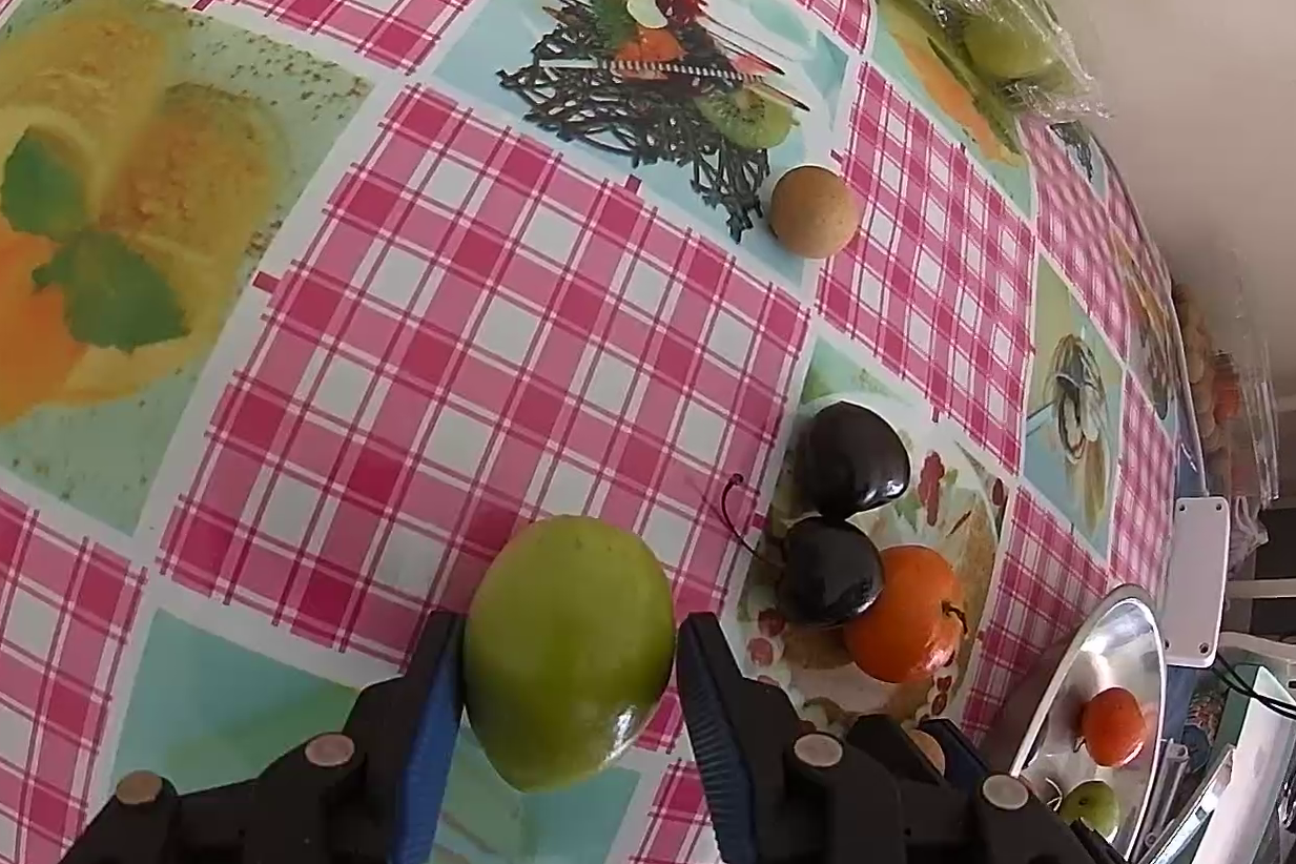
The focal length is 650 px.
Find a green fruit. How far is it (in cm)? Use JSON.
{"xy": [573, 623], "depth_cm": 10.5}
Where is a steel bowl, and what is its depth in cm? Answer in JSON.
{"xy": [1029, 718], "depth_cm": 16.2}
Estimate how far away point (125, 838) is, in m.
0.054
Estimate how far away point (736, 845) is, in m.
0.072
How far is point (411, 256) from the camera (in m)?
0.131
